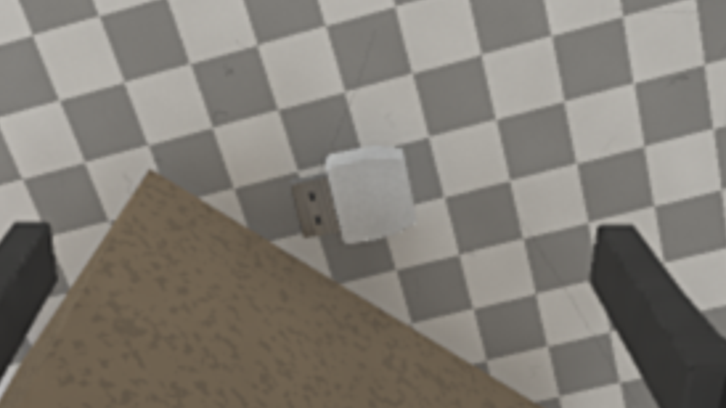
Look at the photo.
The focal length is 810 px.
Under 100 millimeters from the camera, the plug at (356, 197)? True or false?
False.
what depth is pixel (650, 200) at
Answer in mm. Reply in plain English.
Depth: 196 millimeters.
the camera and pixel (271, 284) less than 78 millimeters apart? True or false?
False.
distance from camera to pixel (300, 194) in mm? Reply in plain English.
Its depth is about 185 millimeters.
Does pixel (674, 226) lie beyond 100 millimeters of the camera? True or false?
True.
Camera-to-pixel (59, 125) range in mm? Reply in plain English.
182 millimeters, roughly.
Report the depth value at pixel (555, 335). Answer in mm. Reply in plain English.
About 211 millimeters.
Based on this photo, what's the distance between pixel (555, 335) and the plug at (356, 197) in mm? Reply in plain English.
66 millimeters
